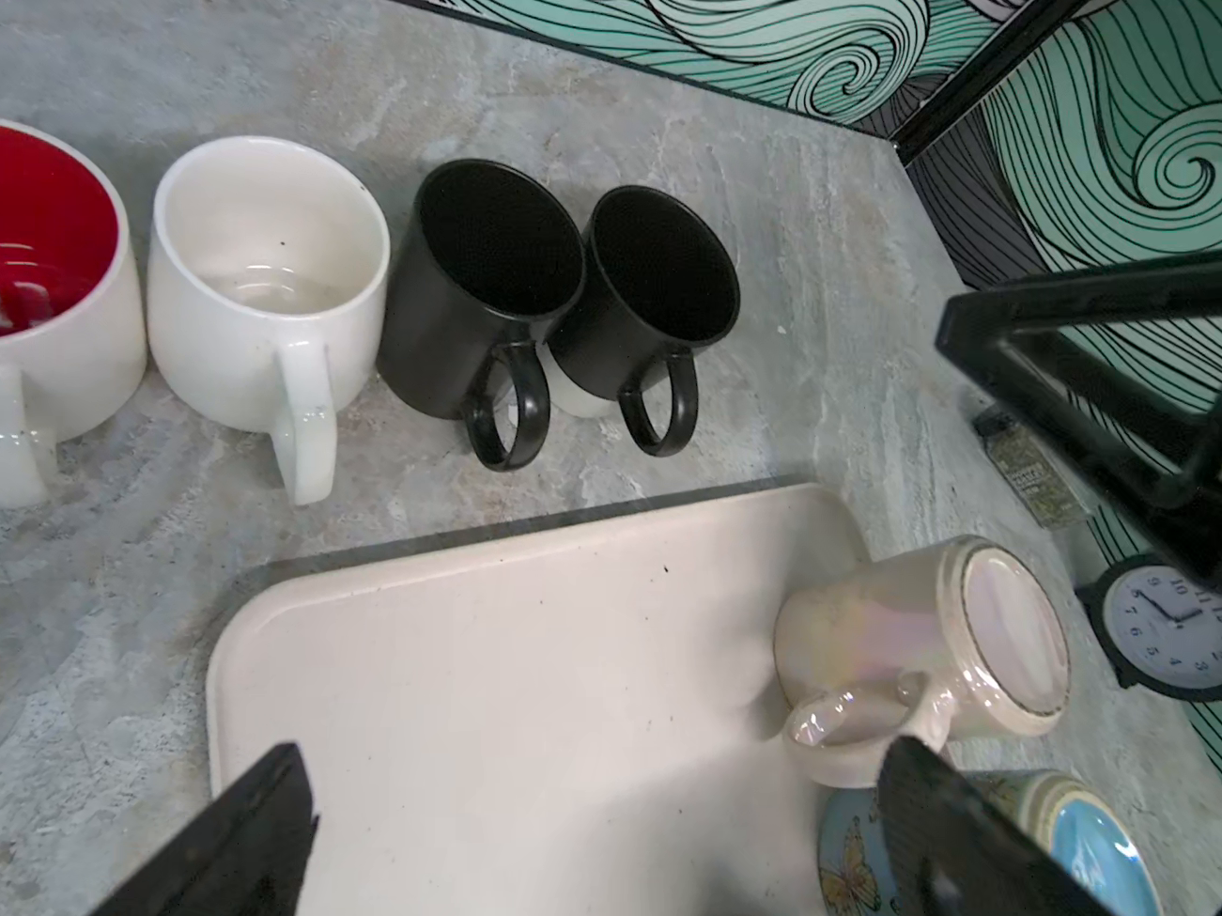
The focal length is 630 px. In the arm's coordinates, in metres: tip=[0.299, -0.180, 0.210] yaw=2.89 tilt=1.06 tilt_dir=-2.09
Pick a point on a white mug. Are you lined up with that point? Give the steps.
White mug: pixel (928, 649)
Where the gripper would land if it went straight down: (365, 797)
Error right in the picture ≈ 0.222 m
Error up in the picture ≈ 0.053 m
Picture right, in the arm's axes = (cos(yaw), sin(yaw)) = (cos(2.89), sin(2.89)) = (-0.969, 0.249)
Picture up, in the arm's axes = (-sin(yaw), cos(yaw)) = (-0.249, -0.969)
Move = error right * picture right + error up * picture up = 0.222 * (-0.969, 0.249) + 0.053 * (-0.249, -0.969) = (-0.228, 0.004) m
Goal = tip + move = (0.299, -0.180) + (-0.228, 0.004) = (0.071, -0.176) m
Length of the move = sqrt((-0.228)^2 + 0.004^2) = 0.228 m
Lined up (within 0.02 m)? 0.228 >= 0.02, so no
